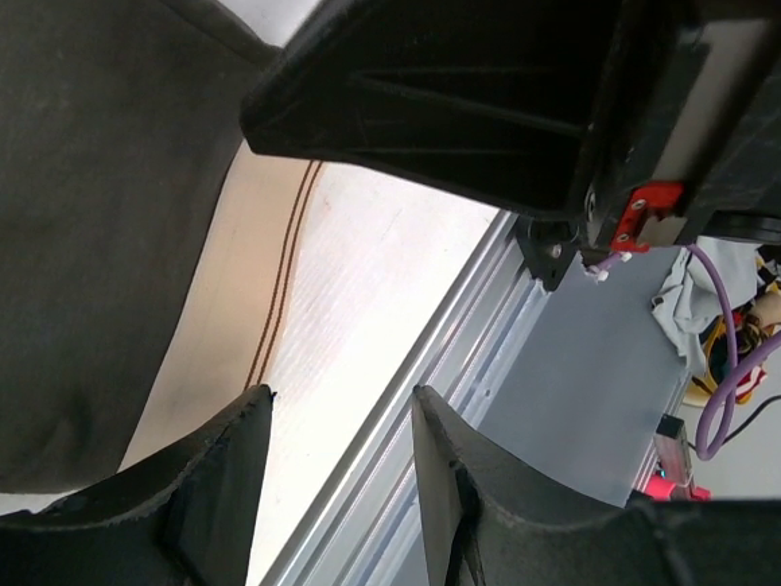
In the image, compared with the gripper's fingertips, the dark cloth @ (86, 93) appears higher.
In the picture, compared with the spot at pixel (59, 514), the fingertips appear higher.
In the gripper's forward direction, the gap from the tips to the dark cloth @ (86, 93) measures 2 in.
